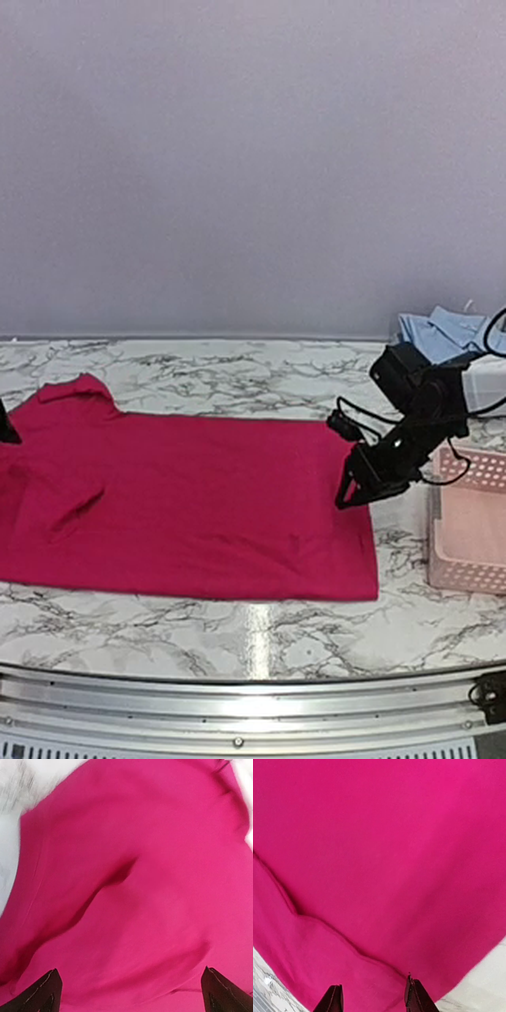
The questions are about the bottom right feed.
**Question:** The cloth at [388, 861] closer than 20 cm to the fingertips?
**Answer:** Yes.

